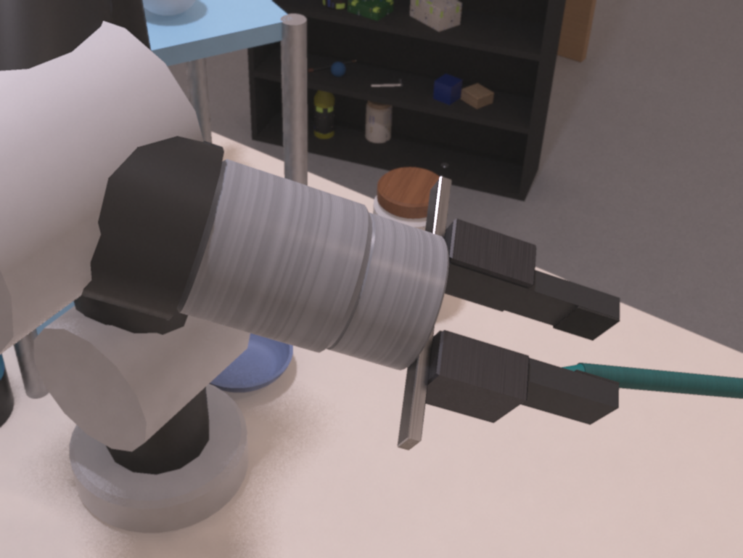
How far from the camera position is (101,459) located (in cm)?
72.6

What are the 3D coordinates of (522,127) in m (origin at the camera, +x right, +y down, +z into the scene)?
(0.380, -0.380, 2.539)

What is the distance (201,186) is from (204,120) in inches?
24.80

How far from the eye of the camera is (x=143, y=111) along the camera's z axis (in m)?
0.393

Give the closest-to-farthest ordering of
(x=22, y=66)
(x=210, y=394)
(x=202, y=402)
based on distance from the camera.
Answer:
1. (x=22, y=66)
2. (x=202, y=402)
3. (x=210, y=394)

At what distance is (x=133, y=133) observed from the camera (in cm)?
38.7

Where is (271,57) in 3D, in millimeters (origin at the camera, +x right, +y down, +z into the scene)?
(-274, -608, 2780)

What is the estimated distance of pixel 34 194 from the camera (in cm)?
35.4

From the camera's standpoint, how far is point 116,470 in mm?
718

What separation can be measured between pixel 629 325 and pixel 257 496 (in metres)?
0.375

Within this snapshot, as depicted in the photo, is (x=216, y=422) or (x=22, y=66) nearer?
(x=22, y=66)

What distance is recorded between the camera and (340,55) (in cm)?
279.4

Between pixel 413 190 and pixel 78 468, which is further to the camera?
pixel 413 190

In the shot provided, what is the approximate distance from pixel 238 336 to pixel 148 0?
24.9cm

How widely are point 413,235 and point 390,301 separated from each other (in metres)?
0.033

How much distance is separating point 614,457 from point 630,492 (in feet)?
0.113

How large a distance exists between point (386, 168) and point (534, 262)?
2.316m

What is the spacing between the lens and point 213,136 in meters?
1.136

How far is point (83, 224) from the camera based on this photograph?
14.64 inches

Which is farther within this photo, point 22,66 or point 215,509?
point 215,509

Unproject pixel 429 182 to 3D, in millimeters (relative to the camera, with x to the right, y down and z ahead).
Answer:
(48, -80, 838)

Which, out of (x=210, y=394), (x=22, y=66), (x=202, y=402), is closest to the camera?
(x=22, y=66)

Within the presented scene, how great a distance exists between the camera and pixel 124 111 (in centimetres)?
38.7
